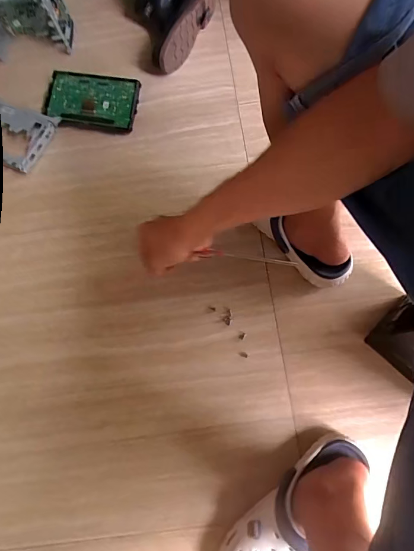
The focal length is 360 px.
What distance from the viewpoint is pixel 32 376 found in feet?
2.118

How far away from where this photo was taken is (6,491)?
1.951 ft

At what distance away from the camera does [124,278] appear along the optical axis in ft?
2.258

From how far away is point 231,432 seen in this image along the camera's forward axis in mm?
595

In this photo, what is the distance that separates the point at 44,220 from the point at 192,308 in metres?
0.341

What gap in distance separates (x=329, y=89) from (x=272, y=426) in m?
0.497

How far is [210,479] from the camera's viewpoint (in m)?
0.576

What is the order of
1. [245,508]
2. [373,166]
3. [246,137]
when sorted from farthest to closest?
[246,137] > [245,508] > [373,166]

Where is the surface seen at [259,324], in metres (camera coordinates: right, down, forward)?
(0.094, 0.087, 0.646)

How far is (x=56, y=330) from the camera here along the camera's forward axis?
671 mm

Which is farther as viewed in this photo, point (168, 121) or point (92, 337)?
point (168, 121)

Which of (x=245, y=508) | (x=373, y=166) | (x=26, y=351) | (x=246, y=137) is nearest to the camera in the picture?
(x=373, y=166)

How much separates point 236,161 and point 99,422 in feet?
1.814

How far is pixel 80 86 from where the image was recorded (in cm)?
75.1

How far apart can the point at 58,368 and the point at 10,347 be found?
0.330 ft

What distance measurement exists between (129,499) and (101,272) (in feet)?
1.269

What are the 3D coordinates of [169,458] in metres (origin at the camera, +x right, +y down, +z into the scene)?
(-0.060, 0.299, 0.591)

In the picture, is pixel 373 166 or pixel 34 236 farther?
pixel 34 236

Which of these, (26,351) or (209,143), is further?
(209,143)

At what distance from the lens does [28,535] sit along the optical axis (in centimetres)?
57.1

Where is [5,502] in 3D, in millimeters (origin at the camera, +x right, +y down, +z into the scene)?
(-329, 369, 590)

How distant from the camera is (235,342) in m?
0.639

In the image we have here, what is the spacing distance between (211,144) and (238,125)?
0.228ft
